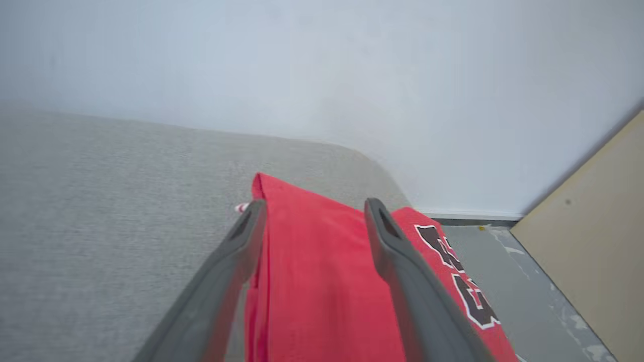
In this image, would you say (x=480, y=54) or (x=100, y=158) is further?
(x=480, y=54)

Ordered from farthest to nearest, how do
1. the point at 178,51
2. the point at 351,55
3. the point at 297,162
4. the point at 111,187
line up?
the point at 351,55 > the point at 178,51 > the point at 297,162 > the point at 111,187

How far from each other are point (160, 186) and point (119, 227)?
0.166 feet

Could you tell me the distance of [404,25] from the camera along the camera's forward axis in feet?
1.312

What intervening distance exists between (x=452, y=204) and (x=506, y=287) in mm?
314

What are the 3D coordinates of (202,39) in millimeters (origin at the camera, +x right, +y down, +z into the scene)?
(-182, -240, 363)

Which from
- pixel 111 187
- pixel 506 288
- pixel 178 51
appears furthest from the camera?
pixel 506 288

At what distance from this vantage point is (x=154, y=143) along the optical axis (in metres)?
0.255

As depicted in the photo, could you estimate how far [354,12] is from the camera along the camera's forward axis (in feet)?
1.238

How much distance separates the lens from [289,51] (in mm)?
398

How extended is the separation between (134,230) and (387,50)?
0.449 metres

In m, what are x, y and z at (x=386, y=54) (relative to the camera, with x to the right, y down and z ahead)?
(0.110, -0.254, 0.427)

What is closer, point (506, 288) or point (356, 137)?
point (356, 137)

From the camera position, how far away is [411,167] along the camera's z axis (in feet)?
2.005

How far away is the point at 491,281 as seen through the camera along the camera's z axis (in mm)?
755

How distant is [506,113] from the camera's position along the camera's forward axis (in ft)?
1.857

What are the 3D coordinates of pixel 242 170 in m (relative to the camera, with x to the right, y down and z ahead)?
(-0.087, -0.032, 0.265)

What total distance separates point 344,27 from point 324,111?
141 millimetres

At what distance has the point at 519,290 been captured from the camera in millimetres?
741

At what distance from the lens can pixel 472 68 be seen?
0.468 metres

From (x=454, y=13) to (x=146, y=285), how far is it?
54.5 cm

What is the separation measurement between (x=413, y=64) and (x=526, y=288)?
77.1cm

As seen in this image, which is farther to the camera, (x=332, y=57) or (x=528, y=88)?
(x=528, y=88)
